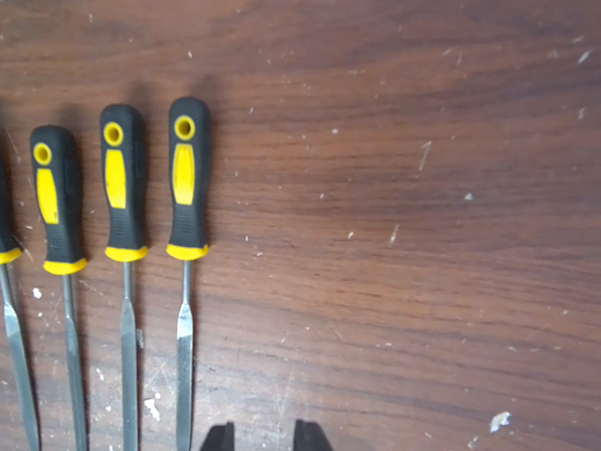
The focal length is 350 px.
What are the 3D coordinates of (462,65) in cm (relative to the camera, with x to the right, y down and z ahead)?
(5.9, -5.6, 14.9)

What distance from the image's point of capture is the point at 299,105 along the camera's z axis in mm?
149

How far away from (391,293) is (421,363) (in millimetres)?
31

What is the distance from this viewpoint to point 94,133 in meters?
0.150

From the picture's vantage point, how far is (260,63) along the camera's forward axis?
0.485ft

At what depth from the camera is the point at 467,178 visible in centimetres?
15.2

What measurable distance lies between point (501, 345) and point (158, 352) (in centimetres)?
15.0

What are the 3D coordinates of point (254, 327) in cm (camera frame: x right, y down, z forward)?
(-2.1, 4.4, 15.8)

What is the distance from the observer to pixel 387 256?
0.510 feet

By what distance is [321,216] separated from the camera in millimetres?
154

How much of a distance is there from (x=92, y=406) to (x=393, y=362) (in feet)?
0.490

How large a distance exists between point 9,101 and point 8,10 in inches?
1.45

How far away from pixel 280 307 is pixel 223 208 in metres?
0.048

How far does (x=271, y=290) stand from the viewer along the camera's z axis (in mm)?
157

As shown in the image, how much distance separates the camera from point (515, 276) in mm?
156

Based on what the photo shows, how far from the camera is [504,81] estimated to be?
14.9cm

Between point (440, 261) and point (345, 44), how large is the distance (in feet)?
0.295

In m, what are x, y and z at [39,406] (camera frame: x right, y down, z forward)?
(-0.138, 0.089, 0.163)
